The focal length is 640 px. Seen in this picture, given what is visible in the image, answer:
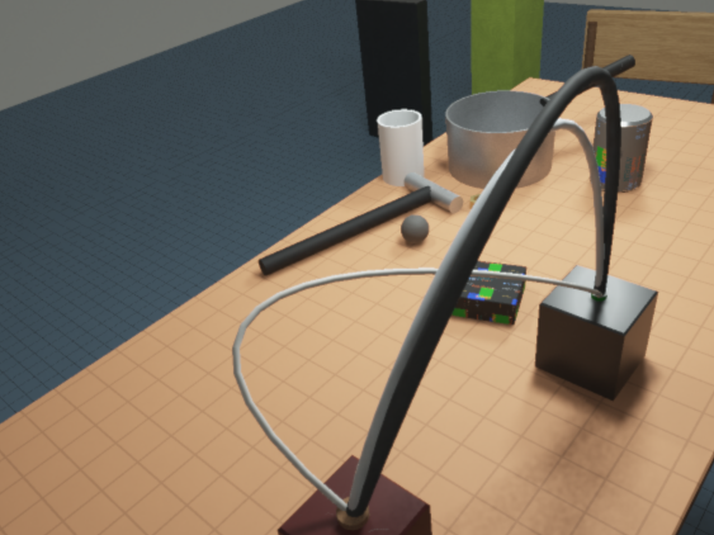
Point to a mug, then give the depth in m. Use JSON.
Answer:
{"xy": [401, 145], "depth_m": 0.990}

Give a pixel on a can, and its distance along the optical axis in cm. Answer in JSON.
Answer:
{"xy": [630, 145], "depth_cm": 89.4}

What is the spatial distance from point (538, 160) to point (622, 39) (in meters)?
1.243

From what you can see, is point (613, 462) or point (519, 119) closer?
point (613, 462)

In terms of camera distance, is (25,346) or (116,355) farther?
(25,346)

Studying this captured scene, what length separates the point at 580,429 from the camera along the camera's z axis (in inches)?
23.67

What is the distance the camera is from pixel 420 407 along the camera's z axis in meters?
0.644

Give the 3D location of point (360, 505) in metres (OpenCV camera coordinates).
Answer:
(0.002, 0.139, 0.372)

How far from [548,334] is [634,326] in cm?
8.0

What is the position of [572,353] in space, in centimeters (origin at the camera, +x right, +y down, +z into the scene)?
(21.1, 8.4, 62.6)

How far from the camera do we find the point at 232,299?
2.721 feet

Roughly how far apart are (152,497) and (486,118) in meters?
0.798

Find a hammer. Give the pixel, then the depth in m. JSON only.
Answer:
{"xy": [364, 222], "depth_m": 0.913}

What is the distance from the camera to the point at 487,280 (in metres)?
0.753

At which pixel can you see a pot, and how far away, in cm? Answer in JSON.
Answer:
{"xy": [501, 114], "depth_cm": 108.5}

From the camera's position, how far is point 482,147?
954mm

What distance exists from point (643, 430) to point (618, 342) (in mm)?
88

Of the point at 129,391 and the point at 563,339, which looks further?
the point at 129,391

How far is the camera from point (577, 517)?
0.528 metres

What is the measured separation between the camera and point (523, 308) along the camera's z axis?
752 mm

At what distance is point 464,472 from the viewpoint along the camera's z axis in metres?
0.576
